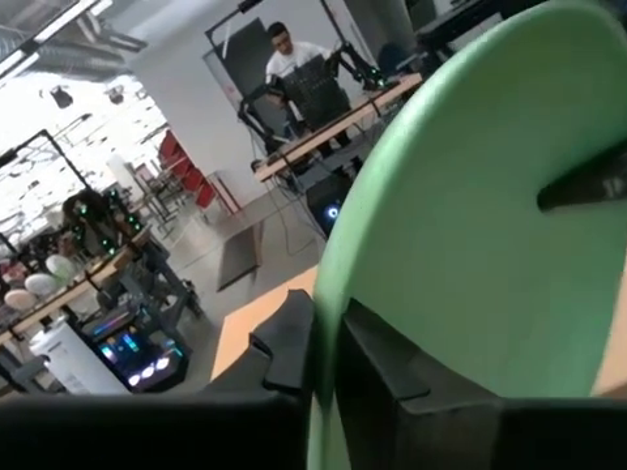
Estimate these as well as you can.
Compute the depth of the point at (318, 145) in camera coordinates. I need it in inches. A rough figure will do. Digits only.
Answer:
121
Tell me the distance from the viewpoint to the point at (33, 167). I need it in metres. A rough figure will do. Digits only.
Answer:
3.13
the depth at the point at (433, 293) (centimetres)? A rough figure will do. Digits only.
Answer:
15
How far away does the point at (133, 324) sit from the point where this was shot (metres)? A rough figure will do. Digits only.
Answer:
2.61
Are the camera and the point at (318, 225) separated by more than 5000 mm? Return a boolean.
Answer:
false
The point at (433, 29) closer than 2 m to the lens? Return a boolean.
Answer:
false
